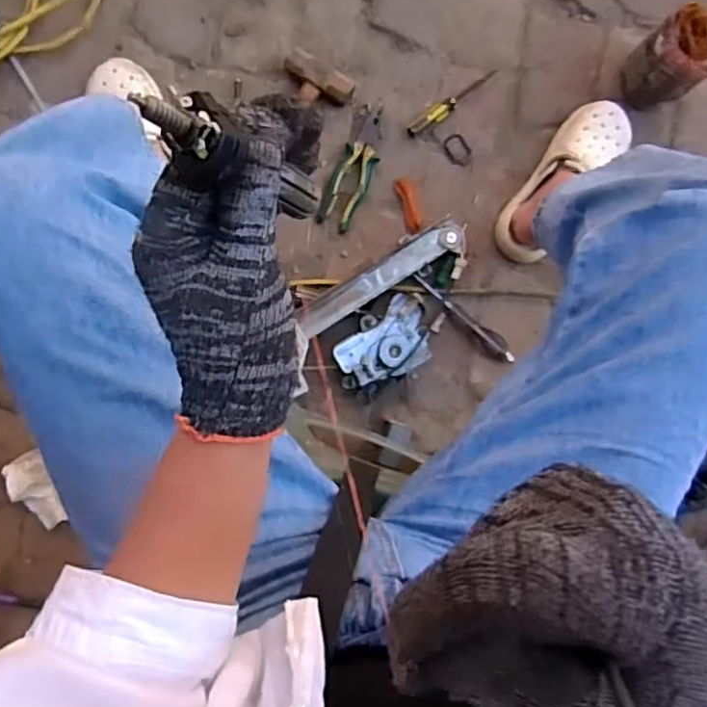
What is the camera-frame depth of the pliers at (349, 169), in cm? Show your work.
Edge pixels: (372, 106), (322, 224)
Actual span parallel to the image plane ≈ 18.5 cm
Span in pixels = √((372 - 322)² + (224 - 106)²) = 128 px
Focal length ≈ 640 px
Depth = focal length × actual span / span in pixels = 640 × 18.5 / 128 = 92.5 cm
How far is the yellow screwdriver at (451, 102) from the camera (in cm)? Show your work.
Edge pixels: (408, 136), (495, 70)
Actual span parallel to the image plane ≈ 15.8 cm
Span in pixels = √((495 - 408)² + (136 - 70)²) = 109 px
Depth = focal length × actual span / span in pixels = 640 × 15.8 / 109 = 92.8 cm
